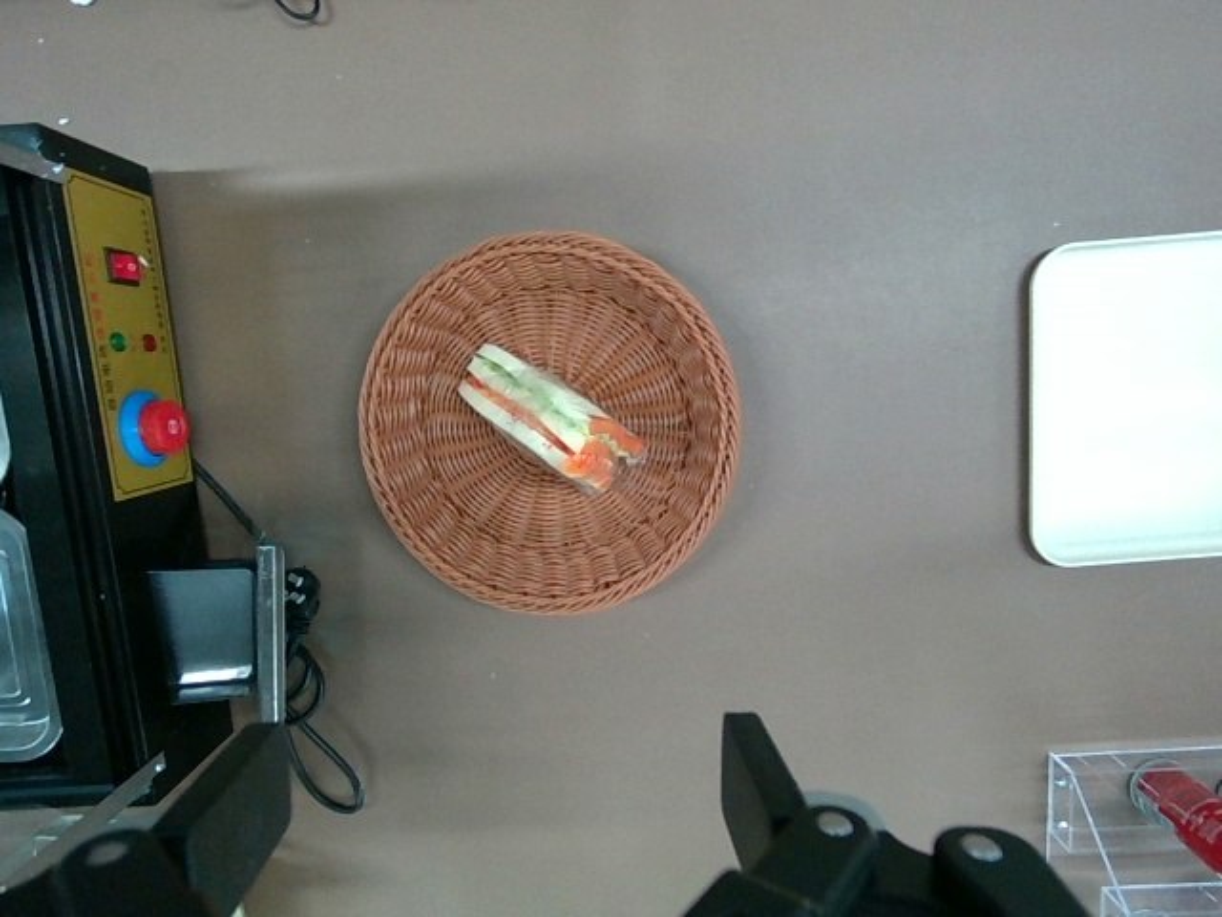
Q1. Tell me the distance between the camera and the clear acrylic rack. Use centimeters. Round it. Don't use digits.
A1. sixty-six centimetres

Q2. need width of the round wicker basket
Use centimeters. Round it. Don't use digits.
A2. twenty-nine centimetres

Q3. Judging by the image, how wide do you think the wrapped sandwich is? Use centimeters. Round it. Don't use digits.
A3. five centimetres

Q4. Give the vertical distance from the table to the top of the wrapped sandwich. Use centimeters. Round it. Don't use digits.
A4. thirteen centimetres

